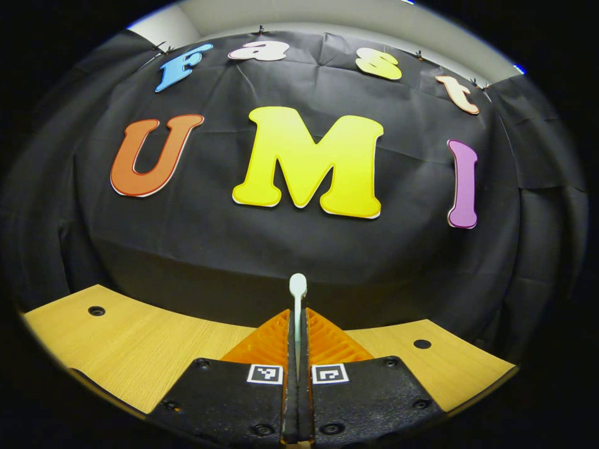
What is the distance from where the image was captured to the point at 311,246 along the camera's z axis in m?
0.433

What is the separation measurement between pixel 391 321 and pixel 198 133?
77.2 cm

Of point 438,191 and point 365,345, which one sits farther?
point 438,191

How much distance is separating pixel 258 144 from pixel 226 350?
1.676 feet

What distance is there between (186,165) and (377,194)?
0.469m

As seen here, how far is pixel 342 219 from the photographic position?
0.446 meters

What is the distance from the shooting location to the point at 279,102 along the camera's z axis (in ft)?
1.445

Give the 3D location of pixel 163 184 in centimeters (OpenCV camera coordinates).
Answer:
(-33.2, -11.1, 39.6)

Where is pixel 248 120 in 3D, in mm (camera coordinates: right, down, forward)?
(-129, -302, 432)

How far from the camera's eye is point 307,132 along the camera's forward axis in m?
0.442

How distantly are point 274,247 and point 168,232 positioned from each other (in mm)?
255

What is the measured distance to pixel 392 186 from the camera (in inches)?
17.95

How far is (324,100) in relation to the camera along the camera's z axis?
45.3 centimetres

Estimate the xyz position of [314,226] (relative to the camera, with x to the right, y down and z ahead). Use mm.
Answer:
(34, 4, 438)

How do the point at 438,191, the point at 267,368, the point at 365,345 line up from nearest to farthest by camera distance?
the point at 267,368 < the point at 365,345 < the point at 438,191

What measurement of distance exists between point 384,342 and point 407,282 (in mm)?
184

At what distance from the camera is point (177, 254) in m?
0.389

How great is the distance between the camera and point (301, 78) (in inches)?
17.78

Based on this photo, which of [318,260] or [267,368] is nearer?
[267,368]

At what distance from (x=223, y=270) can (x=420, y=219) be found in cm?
49.4

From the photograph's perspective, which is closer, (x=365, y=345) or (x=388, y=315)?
(x=365, y=345)

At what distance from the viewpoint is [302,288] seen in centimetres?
15.9

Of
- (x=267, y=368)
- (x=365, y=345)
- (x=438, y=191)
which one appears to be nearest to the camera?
(x=267, y=368)
